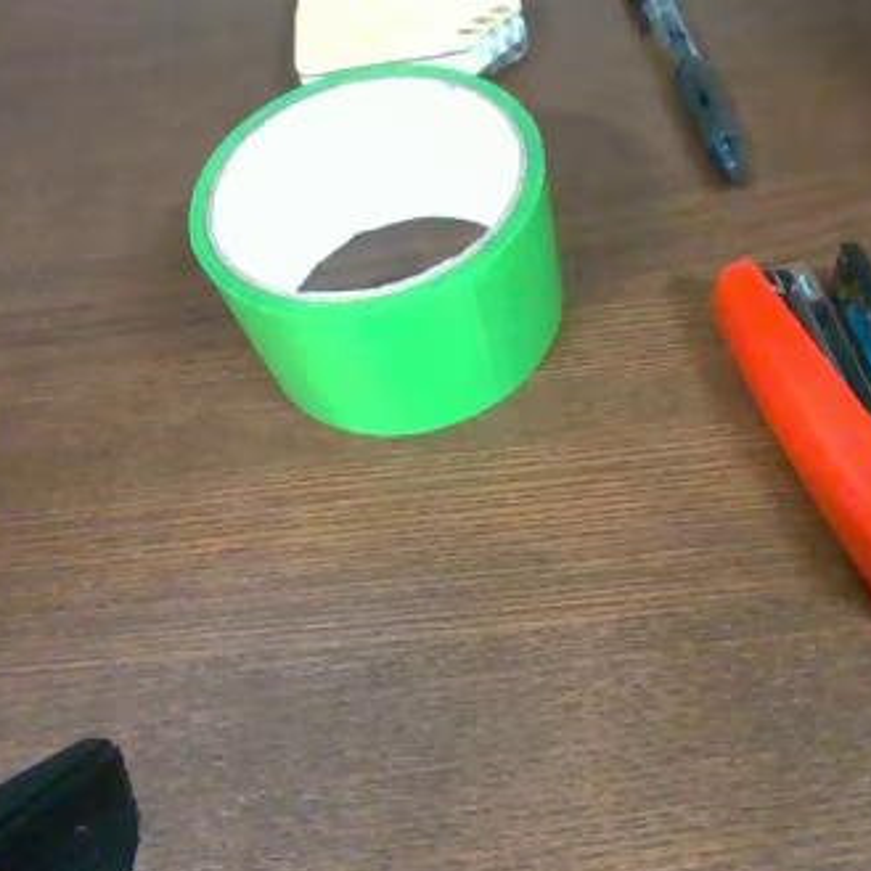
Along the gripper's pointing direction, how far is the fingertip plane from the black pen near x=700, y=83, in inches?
Approx. 9.5 in.

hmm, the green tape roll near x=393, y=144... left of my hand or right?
I'm going with left.

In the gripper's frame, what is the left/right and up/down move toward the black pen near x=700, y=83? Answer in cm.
The sideways and vertical offset from the gripper's axis to the black pen near x=700, y=83 is 4.5 cm right and 6.5 cm up.

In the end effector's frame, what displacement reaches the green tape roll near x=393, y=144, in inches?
It's 1.9 in left, 2.0 in up and 7.6 in forward in the gripper's frame.

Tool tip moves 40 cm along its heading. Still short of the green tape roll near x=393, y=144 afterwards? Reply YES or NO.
NO

